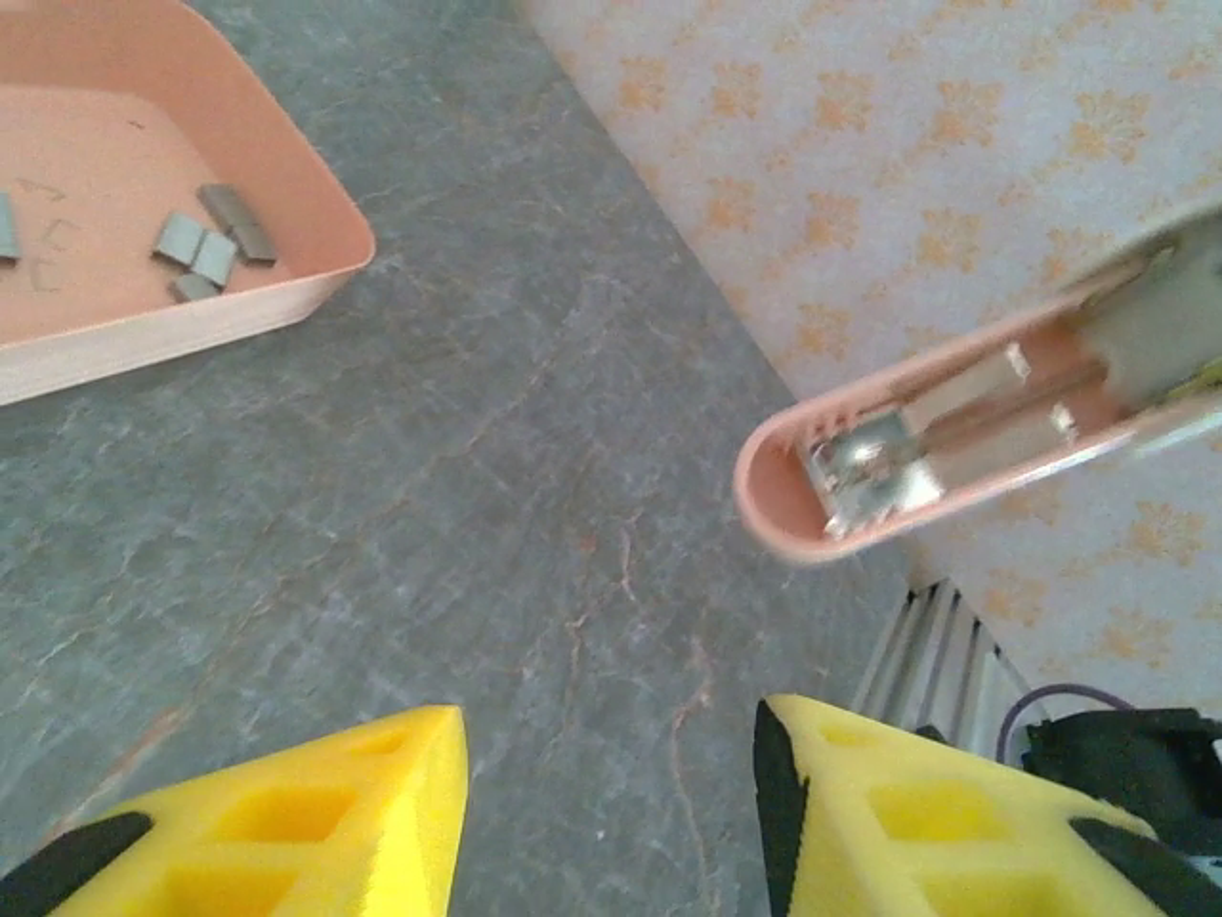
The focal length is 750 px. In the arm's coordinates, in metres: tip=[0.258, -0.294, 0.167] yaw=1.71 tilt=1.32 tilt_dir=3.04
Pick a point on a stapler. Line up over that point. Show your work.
Stapler: at (917, 451)
Spot straight below the gripper: below the picture
Gap right in the picture ≈ 0.027 m
Gap up in the picture ≈ 0.039 m
Picture right, in the arm's axes = (cos(yaw), sin(yaw)) = (cos(1.71), sin(1.71)) = (-0.139, 0.990)
Picture up, in the arm's axes = (-sin(yaw), cos(yaw)) = (-0.990, -0.139)
Move = gap right · picture right + gap up · picture up = 0.027 · (-0.139, 0.990) + 0.039 · (-0.990, -0.139) = (-0.042, 0.021) m
Goal = tip + move = (0.258, -0.294) + (-0.042, 0.021) = (0.216, -0.273) m
Length of the move = √((-0.042)² + 0.021²) = 0.047 m
Lined up to begin with (within 0.02 m)? 0.047 ≥ 0.02, so no
